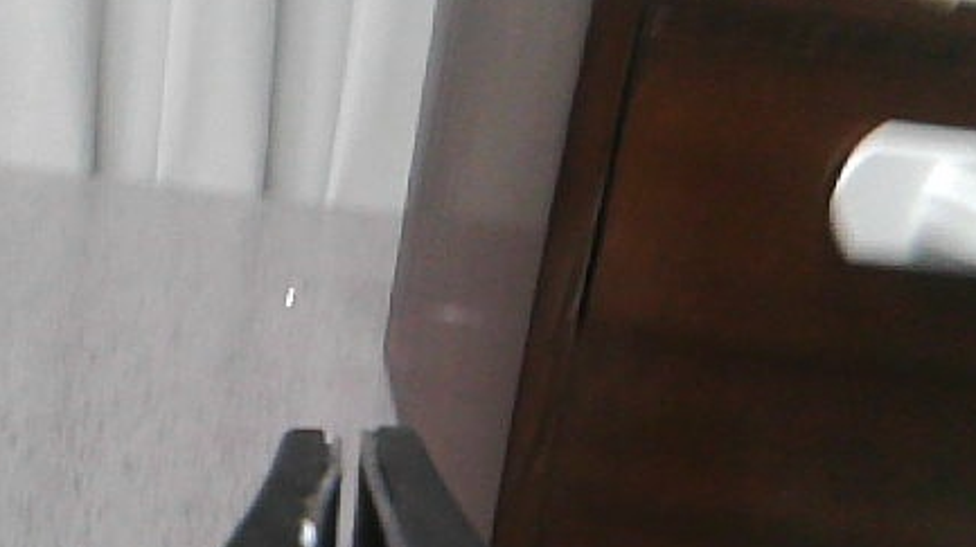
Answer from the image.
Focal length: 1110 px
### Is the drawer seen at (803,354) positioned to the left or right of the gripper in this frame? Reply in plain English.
To grasp the drawer seen at (803,354), the jaws have to slide right.

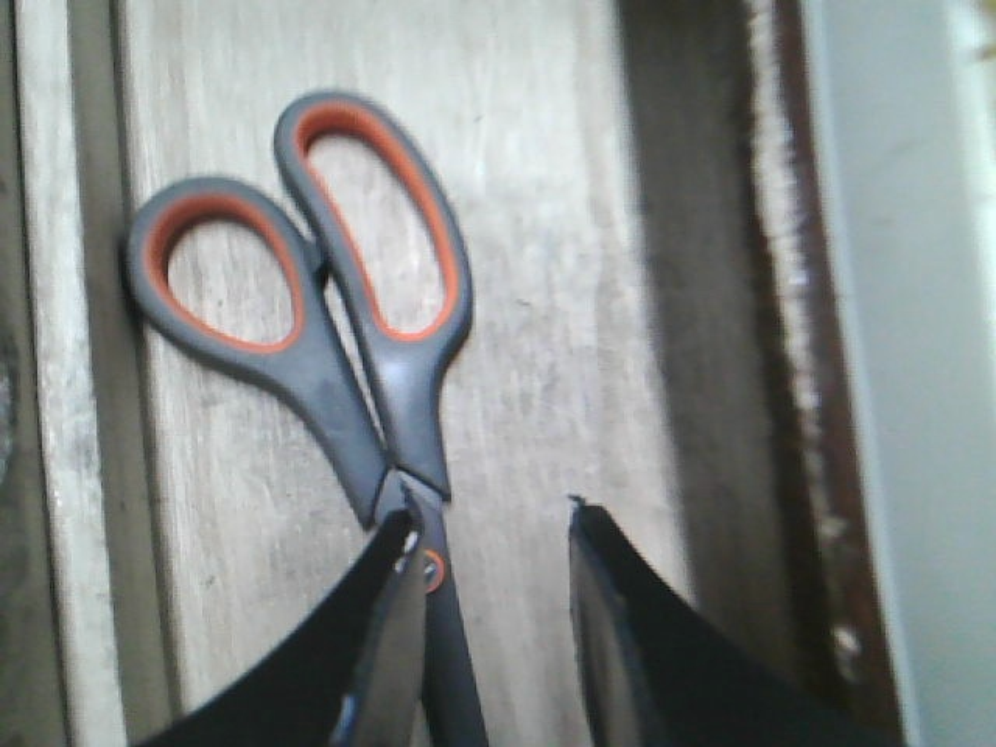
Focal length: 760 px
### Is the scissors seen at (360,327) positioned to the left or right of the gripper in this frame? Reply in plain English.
To grasp the scissors seen at (360,327), the jaws have to slide left.

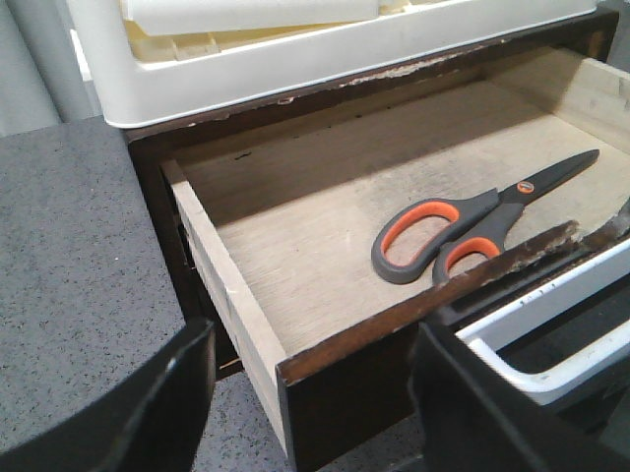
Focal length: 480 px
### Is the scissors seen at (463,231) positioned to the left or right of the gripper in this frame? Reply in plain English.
To grasp the scissors seen at (463,231), the jaws have to slide right.

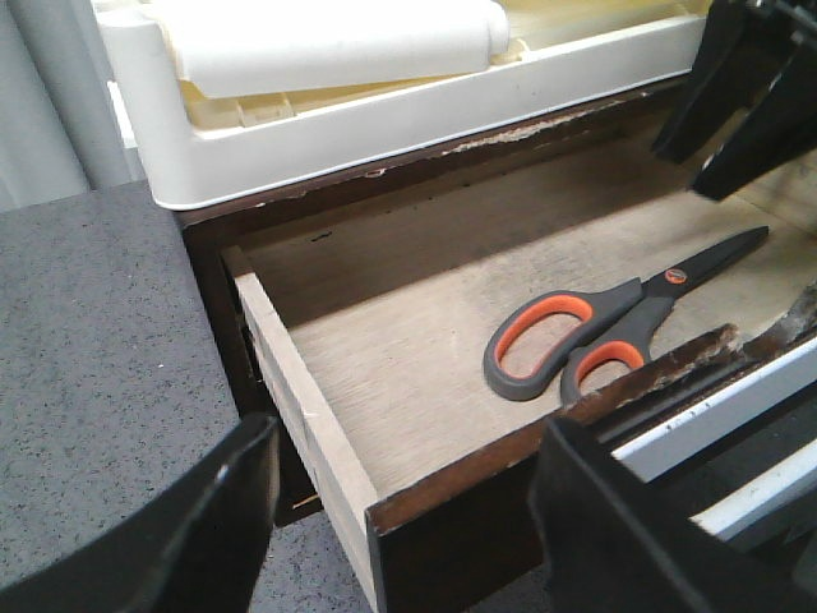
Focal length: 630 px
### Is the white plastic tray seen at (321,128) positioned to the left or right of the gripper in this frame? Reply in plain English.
To grasp the white plastic tray seen at (321,128), the jaws have to slide left.

